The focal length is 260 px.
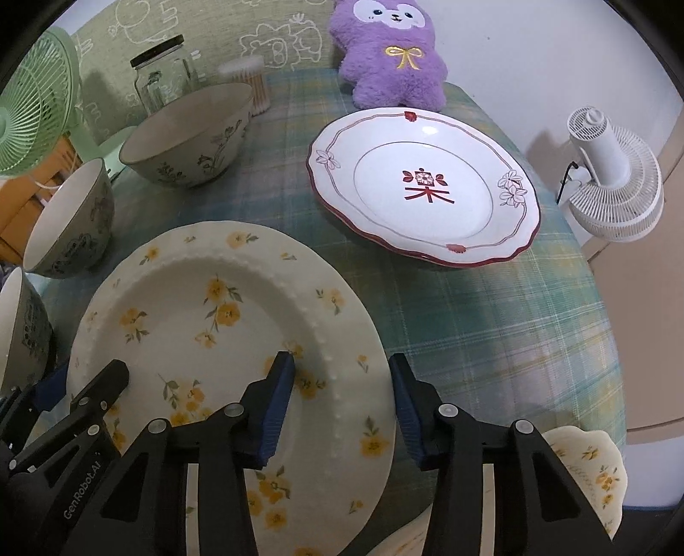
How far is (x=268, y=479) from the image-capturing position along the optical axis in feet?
0.339

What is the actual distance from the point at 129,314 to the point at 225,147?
13.7 cm

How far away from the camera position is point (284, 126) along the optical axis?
0.243 meters

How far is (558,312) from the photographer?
14.8 cm

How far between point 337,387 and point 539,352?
139 mm

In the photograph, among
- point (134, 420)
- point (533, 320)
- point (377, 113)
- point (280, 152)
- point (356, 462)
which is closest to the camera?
point (356, 462)

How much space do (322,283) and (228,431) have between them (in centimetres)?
7.9

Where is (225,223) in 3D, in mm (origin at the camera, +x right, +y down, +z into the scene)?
(-68, -41, 141)

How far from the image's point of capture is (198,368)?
0.434 ft

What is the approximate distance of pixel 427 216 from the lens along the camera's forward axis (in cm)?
17.7

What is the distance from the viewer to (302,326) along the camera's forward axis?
0.400 ft

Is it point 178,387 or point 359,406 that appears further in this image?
point 178,387

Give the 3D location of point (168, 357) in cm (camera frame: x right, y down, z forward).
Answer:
(-10.5, 3.9, 13.3)

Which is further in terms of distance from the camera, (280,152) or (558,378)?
(280,152)

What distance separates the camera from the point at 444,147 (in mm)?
205

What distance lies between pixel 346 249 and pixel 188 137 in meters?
0.198

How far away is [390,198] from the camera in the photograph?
183 millimetres

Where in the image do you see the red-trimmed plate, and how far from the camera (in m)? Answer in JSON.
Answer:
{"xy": [423, 184], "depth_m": 0.190}
